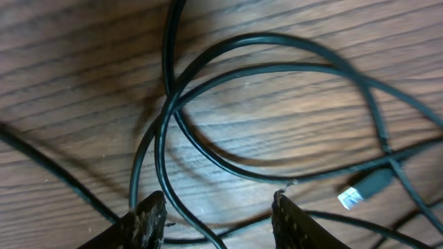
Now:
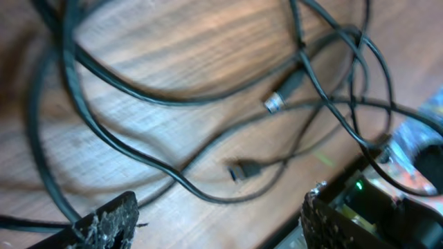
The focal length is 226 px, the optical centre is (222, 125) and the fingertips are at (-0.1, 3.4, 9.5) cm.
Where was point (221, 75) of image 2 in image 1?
[297, 154]
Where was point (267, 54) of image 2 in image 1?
[350, 145]
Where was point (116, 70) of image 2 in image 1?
[201, 130]
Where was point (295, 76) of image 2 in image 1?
[380, 173]
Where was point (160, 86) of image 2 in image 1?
[234, 151]
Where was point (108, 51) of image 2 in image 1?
[205, 115]
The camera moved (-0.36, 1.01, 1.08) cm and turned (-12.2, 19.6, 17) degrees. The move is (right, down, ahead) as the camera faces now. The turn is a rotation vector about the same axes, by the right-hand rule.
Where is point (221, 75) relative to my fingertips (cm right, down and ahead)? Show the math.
In image 1: (297, 154)
Lens distortion: small
Corrected for the turn = (297, 154) rotated by (12.2, -19.6, -17) degrees = (216, 95)
Parallax in y = 95 - 75 = 20 px
Pixels from centre = 95 - 125 = -30 px
Depth = (focal length * move down - pixels from centre * move ahead) / parallax = (226 * 1.01 - (-30) * 1.08) / 20 = (228.26 - (-32.4)) / 20 = 260.66 / 20 = 13.0 cm
Right of the camera = (x - centre x) * depth / focal length = (221 - 222) * 13.0 / 226 = -0.1 cm
Down from the camera = (y - centre y) * depth / focal length = (75 - 125) * 13.0 / 226 = -2.9 cm
From the fingertips = (right, down, depth) - fingertips = (-0.1, -2.9, 13.0) - (-0.1, 3.4, 9.5) = (0.0, -6.3, 3.5) cm
Between the fingers? no
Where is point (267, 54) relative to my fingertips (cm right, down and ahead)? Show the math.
In image 1: (350, 145)
Lens distortion: small
Corrected for the turn = (350, 145) rotated by (12.2, -19.6, -17) degrees = (257, 74)
Parallax in y = 74 - 54 = 20 px
Pixels from centre = 74 - 125 = -51 px
Depth = (focal length * move down - pixels from centre * move ahead) / parallax = (226 * 1.01 - (-51) * 1.08) / 20 = (228.26 - (-55.08)) / 20 = 283.34 / 20 = 14.2 cm
Right of the camera = (x - centre x) * depth / focal length = (267 - 222) * 14.2 / 226 = 2.8 cm
Down from the camera = (y - centre y) * depth / focal length = (54 - 125) * 14.2 / 226 = -4.5 cm
From the fingertips = (right, down, depth) - fingertips = (2.8, -4.5, 14.2) - (-0.1, 3.4, 9.5) = (2.9, -7.9, 4.7) cm
Between the fingers? no
